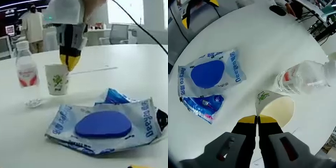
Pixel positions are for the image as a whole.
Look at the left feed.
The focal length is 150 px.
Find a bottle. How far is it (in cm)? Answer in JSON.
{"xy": [25, 74], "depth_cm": 36.0}
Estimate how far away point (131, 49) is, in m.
1.009
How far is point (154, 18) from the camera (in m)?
2.309
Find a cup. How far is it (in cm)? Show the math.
Location: (56, 79)
Opposite edges: (47, 80), (67, 79)
Apparent size = sqrt((67 - 47)**2 + (80 - 79)**2) = 20 px
Physical size ~ 5.5 cm
Depth = focal length * physical size / apparent size = 150 * 5.5 / 20 = 41.2 cm
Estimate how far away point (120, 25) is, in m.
2.801
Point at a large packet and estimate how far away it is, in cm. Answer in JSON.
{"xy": [107, 127], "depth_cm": 27.4}
